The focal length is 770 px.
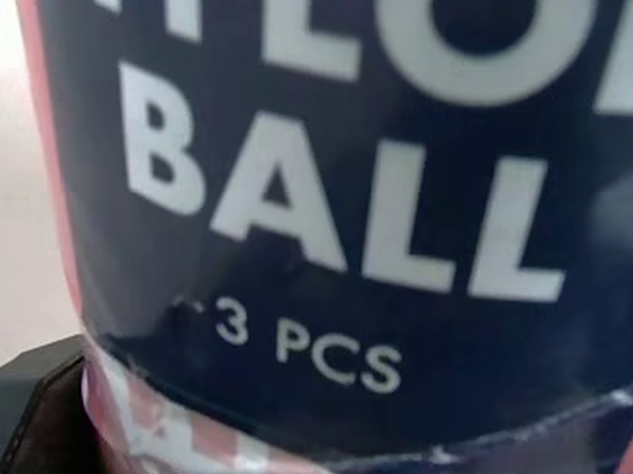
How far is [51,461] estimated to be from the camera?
2.76 inches

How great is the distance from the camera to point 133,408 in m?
0.060

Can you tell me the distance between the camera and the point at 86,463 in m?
0.078

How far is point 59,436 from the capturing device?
0.235 ft

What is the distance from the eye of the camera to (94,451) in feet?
0.259

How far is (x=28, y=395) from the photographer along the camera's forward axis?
69 millimetres
